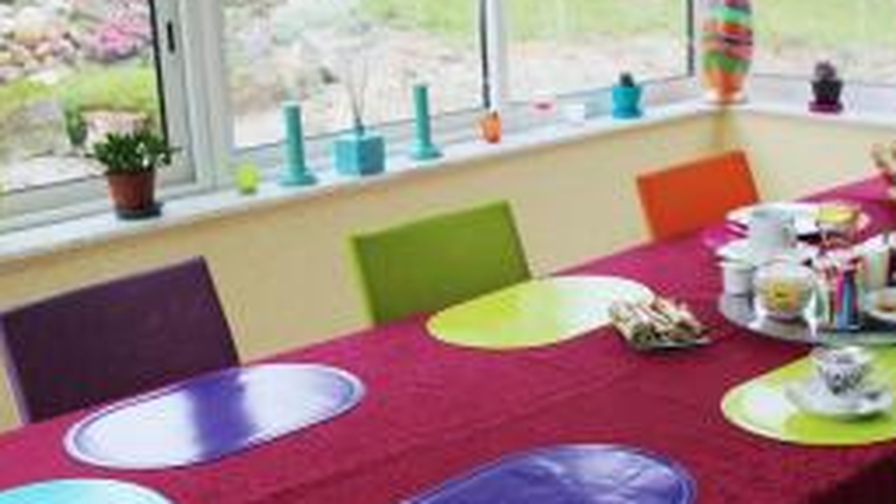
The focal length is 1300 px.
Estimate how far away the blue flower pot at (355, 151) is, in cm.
367.4
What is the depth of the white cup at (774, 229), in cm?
268.0
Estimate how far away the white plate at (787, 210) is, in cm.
299.8
